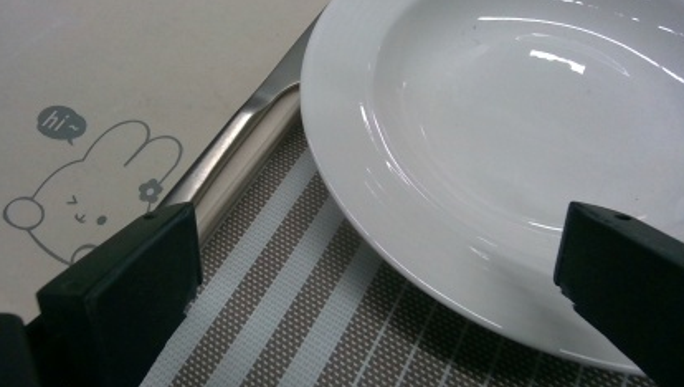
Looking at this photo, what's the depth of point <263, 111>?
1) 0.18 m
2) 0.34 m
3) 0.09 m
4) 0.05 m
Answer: 1) 0.18 m
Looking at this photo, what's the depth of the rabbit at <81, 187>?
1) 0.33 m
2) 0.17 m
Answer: 2) 0.17 m
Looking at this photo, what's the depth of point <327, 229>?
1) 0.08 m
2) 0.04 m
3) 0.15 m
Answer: 3) 0.15 m
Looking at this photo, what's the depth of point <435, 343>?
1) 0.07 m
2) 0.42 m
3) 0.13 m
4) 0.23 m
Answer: 3) 0.13 m
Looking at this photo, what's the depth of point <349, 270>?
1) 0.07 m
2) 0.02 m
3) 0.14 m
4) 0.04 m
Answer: 3) 0.14 m
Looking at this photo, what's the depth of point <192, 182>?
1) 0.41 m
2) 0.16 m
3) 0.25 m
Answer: 2) 0.16 m
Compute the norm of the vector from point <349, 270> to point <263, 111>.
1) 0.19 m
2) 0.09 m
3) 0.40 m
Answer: 2) 0.09 m
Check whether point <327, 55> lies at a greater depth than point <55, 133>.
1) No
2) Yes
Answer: 1) No
